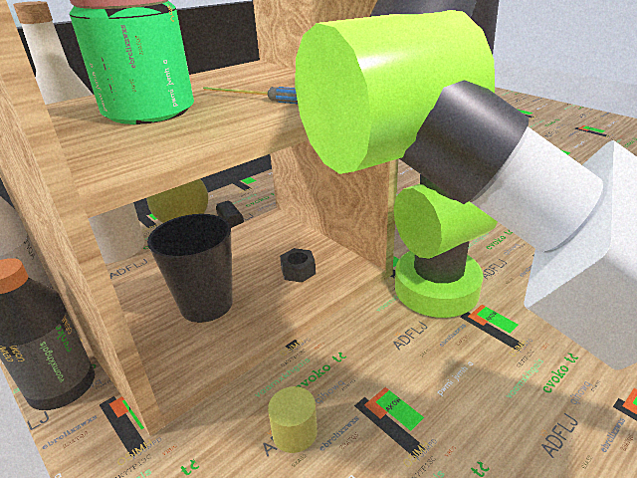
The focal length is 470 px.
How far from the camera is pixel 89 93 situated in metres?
0.550

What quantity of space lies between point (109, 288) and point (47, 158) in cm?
9.8

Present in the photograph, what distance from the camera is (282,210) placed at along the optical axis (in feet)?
2.283

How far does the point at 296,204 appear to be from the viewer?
2.165 feet

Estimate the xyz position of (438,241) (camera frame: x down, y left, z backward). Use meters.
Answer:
(0.002, -0.118, -0.450)

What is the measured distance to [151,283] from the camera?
56.8cm

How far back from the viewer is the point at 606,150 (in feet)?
0.875

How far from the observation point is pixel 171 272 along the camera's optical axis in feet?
1.512

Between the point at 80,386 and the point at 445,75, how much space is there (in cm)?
42.0

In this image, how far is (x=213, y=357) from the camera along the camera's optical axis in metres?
0.465

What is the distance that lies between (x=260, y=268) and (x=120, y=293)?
16.0cm

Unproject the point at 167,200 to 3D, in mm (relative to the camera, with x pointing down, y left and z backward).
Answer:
(-52, 204, -651)

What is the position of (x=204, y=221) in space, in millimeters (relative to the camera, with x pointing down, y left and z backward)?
(-19, 122, -512)

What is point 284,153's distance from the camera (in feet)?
2.072

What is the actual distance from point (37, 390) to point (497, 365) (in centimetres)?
42.3

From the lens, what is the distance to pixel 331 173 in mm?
569
